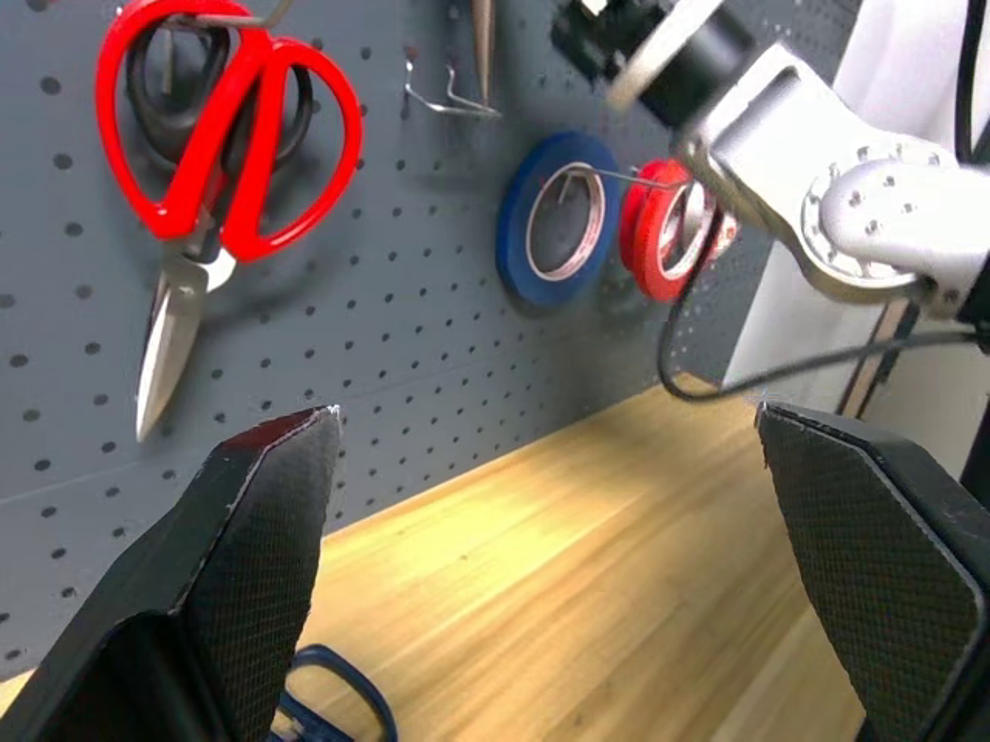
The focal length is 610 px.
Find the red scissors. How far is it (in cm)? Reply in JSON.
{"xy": [221, 146], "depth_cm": 21.0}
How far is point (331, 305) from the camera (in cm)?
32.4
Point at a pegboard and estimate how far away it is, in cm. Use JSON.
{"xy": [382, 317], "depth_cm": 35.4}
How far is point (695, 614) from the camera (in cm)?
38.9
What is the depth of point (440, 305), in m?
0.383
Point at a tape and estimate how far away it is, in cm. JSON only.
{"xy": [554, 158], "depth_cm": 36.6}
